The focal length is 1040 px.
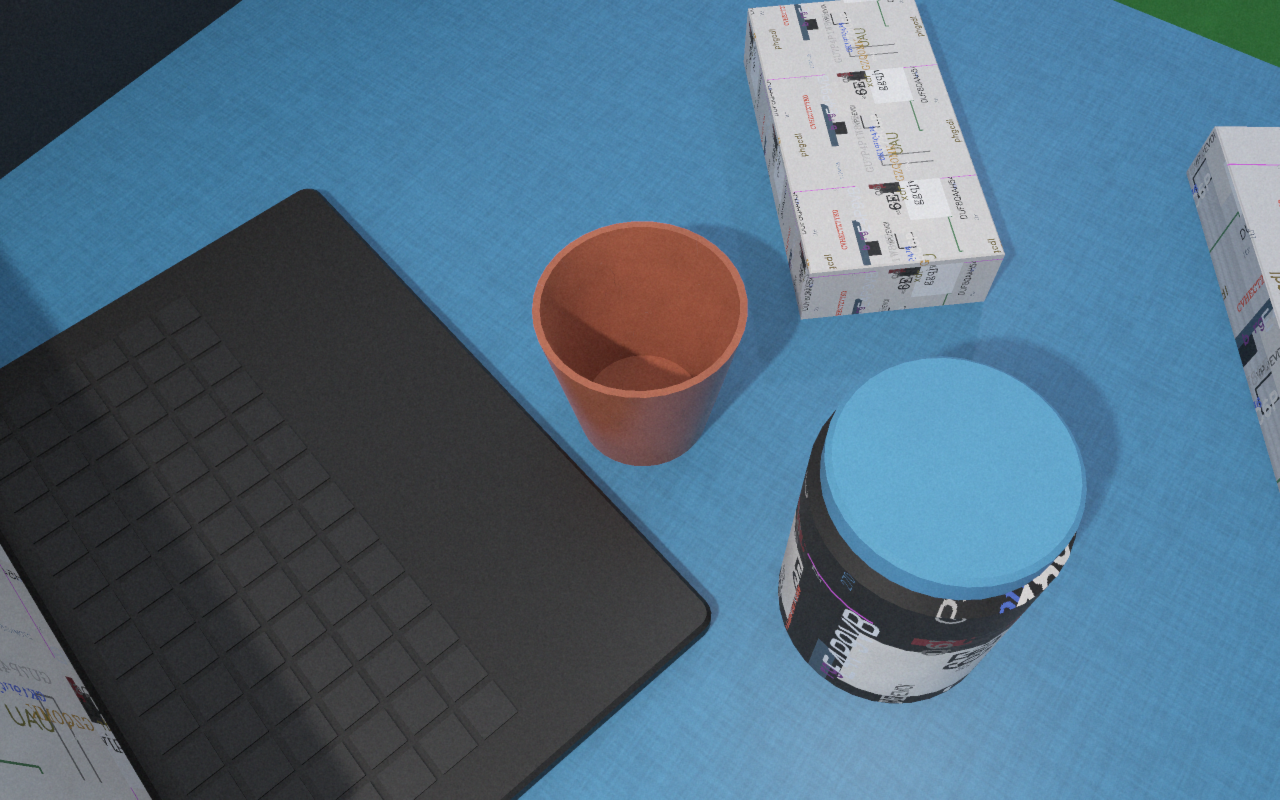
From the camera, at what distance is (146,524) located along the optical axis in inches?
17.39

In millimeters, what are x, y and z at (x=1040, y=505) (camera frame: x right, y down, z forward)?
(120, 32, 313)

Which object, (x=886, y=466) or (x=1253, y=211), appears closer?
(x=886, y=466)

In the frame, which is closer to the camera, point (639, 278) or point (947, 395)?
point (947, 395)

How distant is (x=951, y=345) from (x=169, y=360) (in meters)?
0.365

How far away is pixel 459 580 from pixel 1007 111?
38.6 cm

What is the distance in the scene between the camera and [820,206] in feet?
1.605

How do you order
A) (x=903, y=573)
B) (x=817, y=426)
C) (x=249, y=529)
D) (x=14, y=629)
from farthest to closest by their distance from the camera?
(x=817, y=426)
(x=249, y=529)
(x=14, y=629)
(x=903, y=573)

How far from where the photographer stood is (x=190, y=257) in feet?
1.690

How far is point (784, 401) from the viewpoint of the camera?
480 mm

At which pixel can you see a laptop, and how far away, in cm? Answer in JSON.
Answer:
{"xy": [302, 547], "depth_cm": 43.6}

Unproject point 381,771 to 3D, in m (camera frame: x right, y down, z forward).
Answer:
(-0.097, 0.139, 0.390)

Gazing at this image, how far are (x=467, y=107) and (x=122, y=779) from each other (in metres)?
0.374

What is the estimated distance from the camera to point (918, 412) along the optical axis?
0.330m

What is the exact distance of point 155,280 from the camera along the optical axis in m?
0.508

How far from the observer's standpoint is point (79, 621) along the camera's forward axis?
42.2 cm

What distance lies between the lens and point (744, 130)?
22.29 inches

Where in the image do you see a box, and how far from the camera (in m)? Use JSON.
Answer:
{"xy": [866, 160], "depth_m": 0.503}

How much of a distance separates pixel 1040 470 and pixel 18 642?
36.0 centimetres
